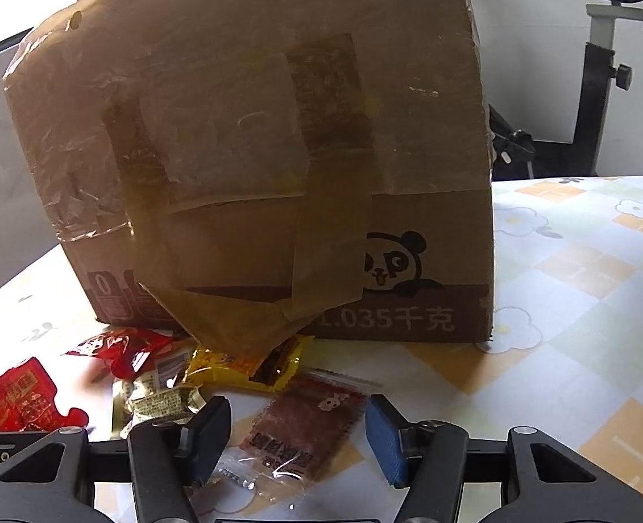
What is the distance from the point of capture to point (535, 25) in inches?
38.82

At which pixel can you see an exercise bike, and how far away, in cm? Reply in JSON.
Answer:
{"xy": [595, 87], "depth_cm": 71.1}

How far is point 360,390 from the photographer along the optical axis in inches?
7.82

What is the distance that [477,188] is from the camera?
17.7cm

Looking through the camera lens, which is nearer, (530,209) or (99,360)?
(99,360)

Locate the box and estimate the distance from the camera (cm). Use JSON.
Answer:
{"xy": [260, 135], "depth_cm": 18.6}

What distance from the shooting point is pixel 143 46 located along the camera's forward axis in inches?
6.93

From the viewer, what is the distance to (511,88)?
117.0 centimetres

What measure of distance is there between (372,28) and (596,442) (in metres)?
0.194

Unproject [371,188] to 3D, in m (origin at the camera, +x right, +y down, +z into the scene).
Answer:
(0.022, -0.032, 0.186)

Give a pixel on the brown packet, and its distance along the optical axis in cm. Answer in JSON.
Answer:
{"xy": [306, 431], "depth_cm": 17.6}

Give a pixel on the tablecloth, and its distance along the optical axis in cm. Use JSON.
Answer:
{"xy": [630, 305], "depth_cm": 20.9}

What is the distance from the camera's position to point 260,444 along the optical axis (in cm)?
17.2

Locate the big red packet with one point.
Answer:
(16, 402)

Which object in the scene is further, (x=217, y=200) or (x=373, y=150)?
(x=217, y=200)

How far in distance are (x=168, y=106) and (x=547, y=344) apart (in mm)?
229

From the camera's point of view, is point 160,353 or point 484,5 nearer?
point 160,353

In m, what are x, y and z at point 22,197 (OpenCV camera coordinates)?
(-0.829, -0.203, 0.972)

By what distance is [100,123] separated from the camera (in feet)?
0.674

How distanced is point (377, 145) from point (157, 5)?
12.2cm

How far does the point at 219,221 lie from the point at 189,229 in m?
0.020

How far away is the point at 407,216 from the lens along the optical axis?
0.192 meters
